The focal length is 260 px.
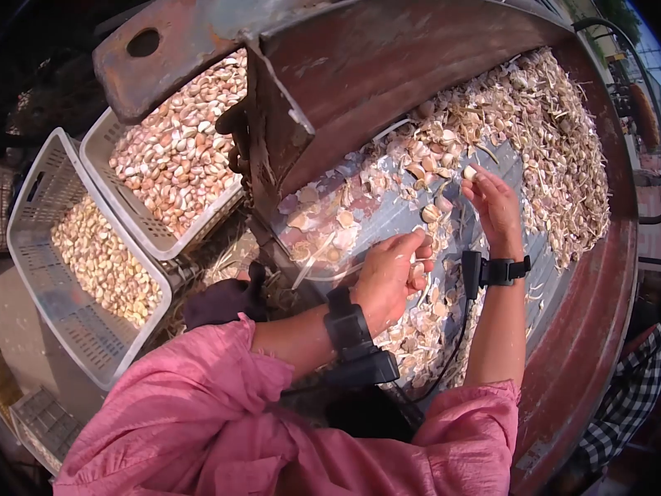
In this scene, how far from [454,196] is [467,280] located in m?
0.144

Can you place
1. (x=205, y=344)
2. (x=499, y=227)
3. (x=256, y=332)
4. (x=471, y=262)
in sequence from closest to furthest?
(x=205, y=344) < (x=256, y=332) < (x=499, y=227) < (x=471, y=262)

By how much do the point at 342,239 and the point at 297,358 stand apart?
15.3 centimetres

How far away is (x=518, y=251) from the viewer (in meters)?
0.269

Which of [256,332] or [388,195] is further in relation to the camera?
[388,195]

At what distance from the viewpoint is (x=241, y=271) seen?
66.8 centimetres

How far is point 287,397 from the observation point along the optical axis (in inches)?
22.60

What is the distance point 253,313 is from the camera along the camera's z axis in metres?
0.291

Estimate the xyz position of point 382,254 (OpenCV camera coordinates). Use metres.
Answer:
(0.054, 0.006, 0.261)

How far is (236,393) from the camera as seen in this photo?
0.188m

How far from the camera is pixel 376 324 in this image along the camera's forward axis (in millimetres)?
229

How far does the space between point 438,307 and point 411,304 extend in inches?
2.24

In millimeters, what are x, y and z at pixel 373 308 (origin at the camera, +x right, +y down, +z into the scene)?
(39, 55, 225)

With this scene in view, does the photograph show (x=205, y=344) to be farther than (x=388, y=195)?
No

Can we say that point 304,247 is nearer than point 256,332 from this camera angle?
No

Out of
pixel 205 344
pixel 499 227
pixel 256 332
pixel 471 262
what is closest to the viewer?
pixel 205 344

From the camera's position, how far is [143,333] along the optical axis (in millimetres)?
361

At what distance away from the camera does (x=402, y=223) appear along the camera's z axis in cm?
34.7

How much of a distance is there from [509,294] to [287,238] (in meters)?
0.296

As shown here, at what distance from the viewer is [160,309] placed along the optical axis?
359 millimetres

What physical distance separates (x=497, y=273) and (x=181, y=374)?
375 mm

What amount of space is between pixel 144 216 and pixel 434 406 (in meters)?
0.634

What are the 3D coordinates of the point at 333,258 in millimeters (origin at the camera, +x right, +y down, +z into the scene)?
(3, 13, 317)
